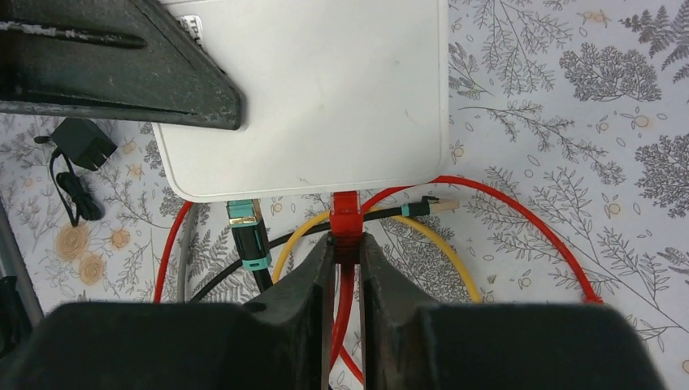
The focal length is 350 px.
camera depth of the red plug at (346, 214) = 14 centimeters
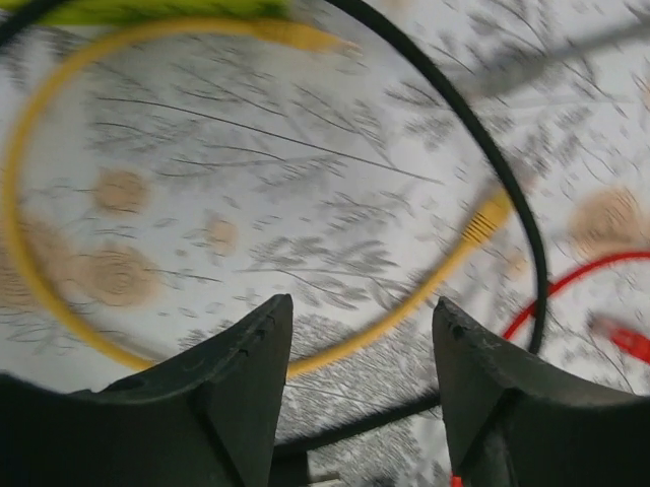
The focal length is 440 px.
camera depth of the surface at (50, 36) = 18 centimeters
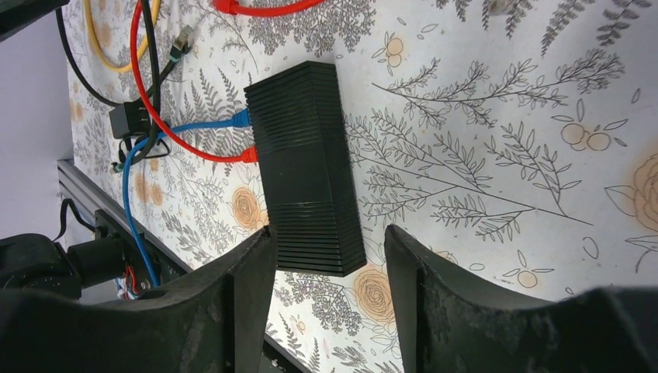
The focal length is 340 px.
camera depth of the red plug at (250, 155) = 27 centimeters
